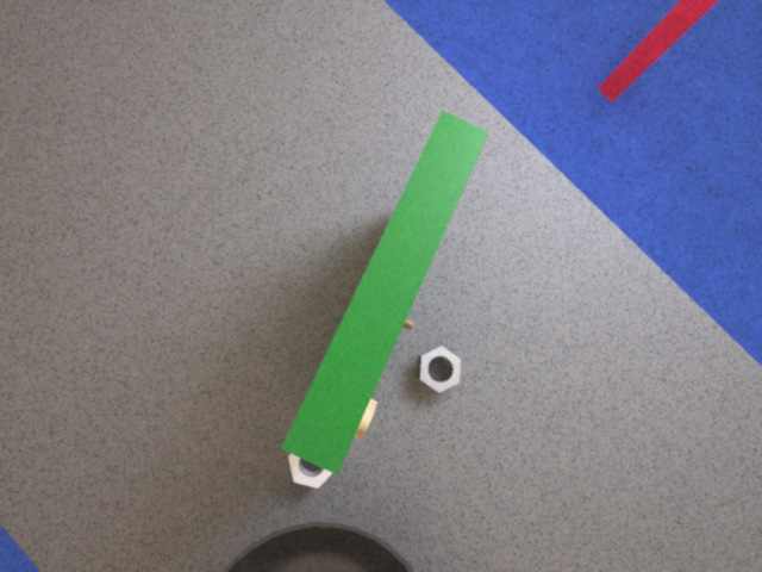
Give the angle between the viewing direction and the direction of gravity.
12 degrees
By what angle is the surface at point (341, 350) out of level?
0 degrees
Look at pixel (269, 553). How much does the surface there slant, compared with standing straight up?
42 degrees
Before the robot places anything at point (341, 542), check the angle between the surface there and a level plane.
43 degrees
